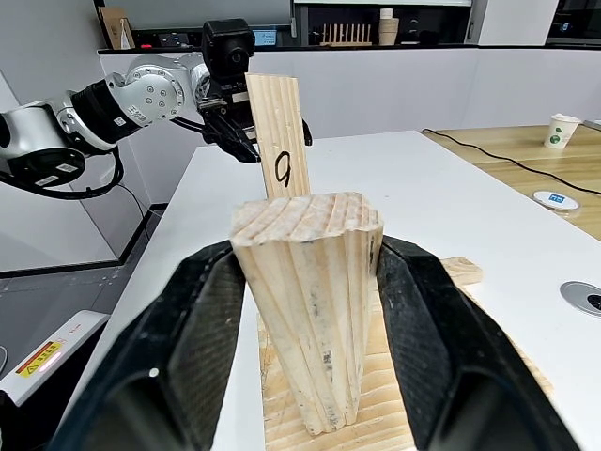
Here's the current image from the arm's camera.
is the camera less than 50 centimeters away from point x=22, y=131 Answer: yes
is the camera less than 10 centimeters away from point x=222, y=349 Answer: yes
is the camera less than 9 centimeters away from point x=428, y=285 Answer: yes
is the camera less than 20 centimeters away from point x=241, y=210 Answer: yes
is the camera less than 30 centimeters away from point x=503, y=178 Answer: no
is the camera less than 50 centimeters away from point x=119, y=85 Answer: yes
